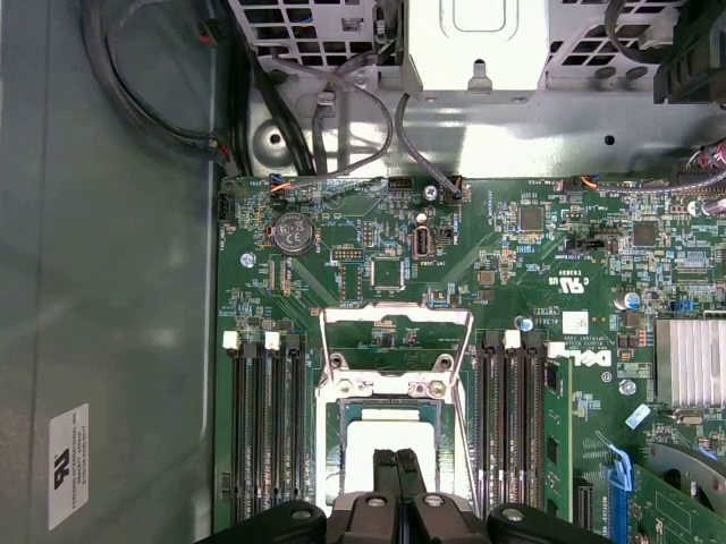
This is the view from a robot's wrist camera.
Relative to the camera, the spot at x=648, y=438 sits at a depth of 22.5 cm.
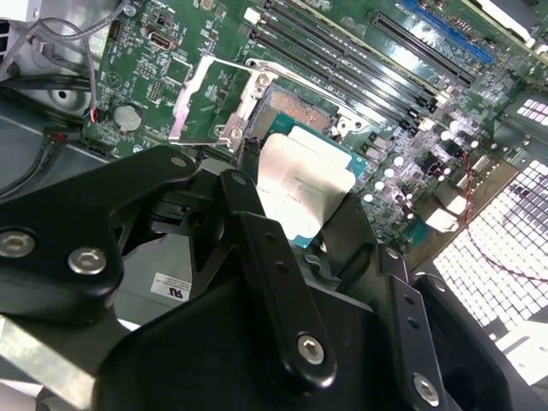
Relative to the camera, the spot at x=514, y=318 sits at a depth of 21.4 cm.
